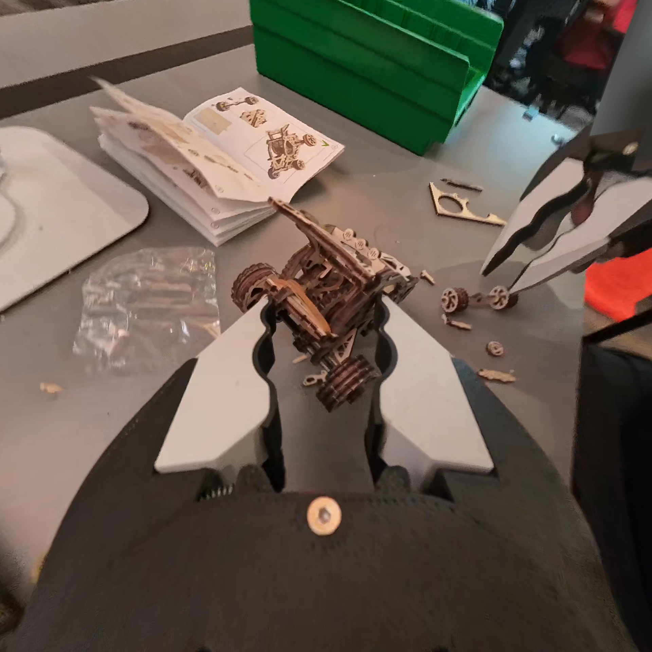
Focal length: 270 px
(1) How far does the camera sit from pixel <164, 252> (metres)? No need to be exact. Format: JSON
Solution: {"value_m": 0.20}
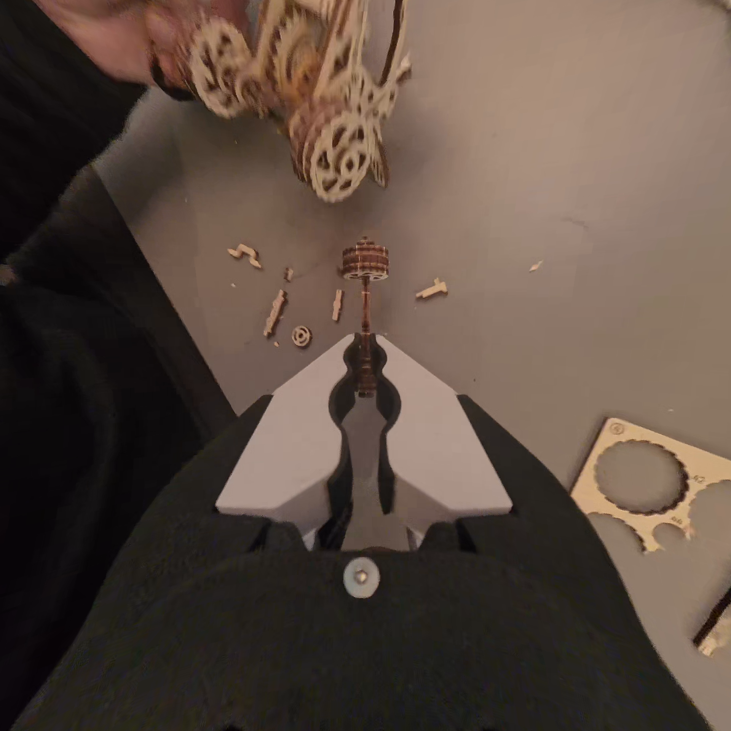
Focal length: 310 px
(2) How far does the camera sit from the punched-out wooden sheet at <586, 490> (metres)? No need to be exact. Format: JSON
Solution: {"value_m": 0.14}
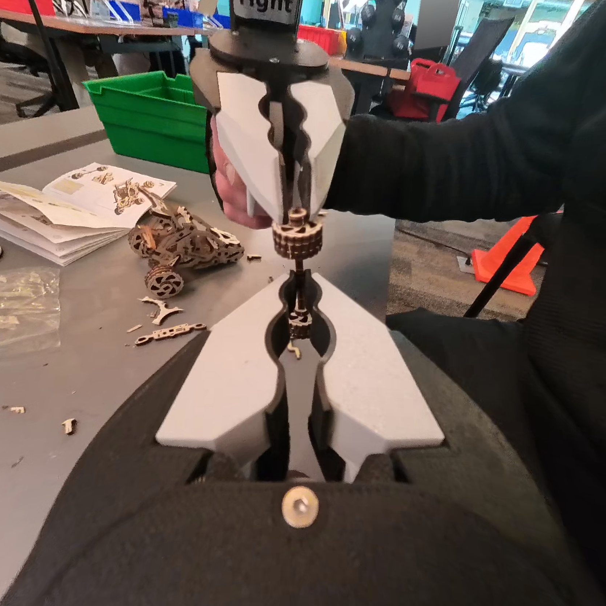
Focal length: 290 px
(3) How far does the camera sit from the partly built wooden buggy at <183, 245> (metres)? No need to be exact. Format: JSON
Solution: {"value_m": 0.28}
